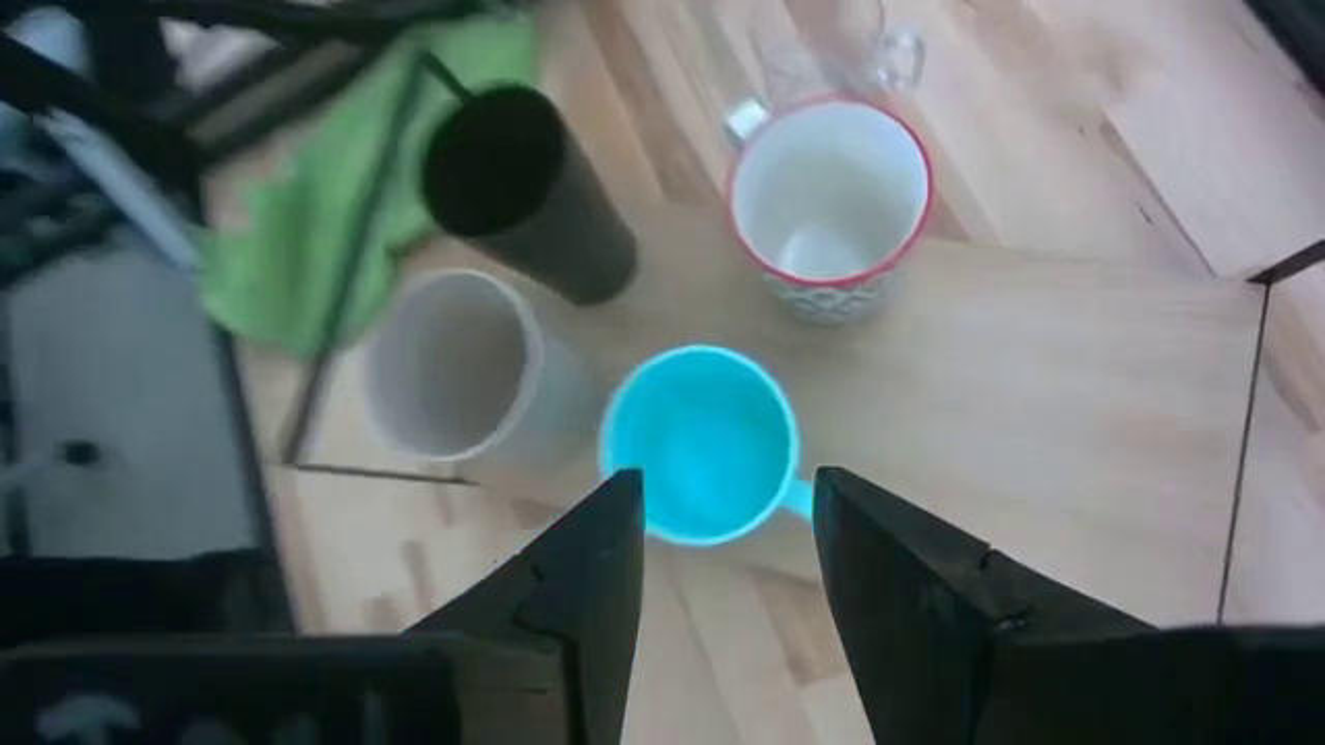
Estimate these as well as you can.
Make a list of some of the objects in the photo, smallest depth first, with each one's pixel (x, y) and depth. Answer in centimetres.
black cup: [504, 174]; 34.7 cm
white cup: [462, 367]; 35.2 cm
white cup: [827, 195]; 35.8 cm
turquoise cup: [713, 437]; 37.7 cm
clear glass mug: [802, 48]; 46.2 cm
green cloth: [274, 280]; 50.7 cm

